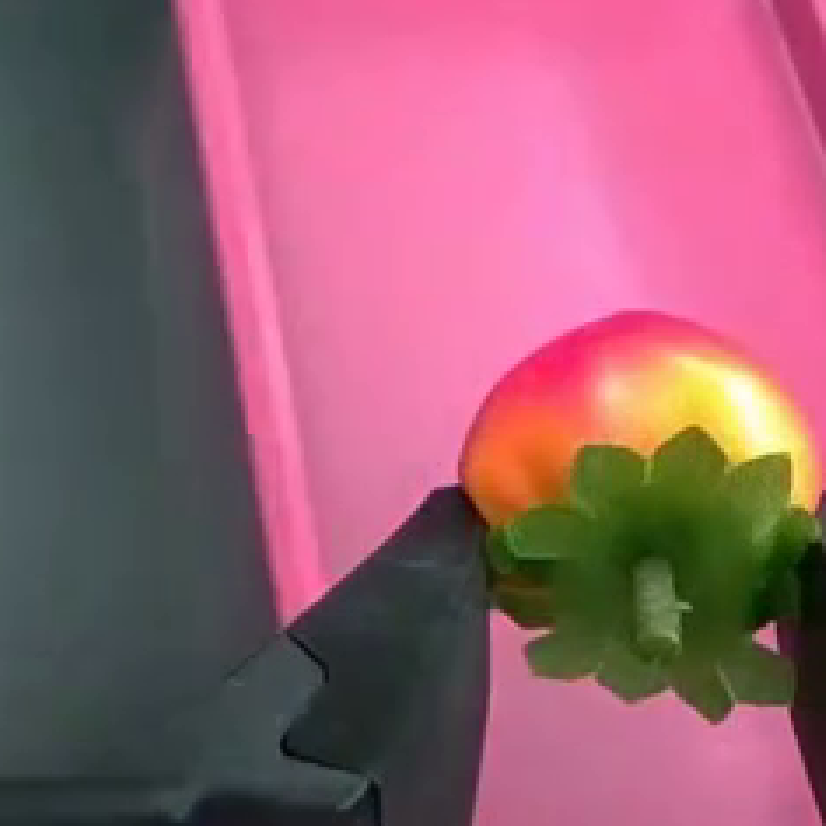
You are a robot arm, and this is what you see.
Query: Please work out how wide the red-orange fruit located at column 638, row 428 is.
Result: 0.031 m
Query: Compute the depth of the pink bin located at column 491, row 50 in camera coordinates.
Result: 0.295 m
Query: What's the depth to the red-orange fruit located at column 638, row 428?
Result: 0.095 m
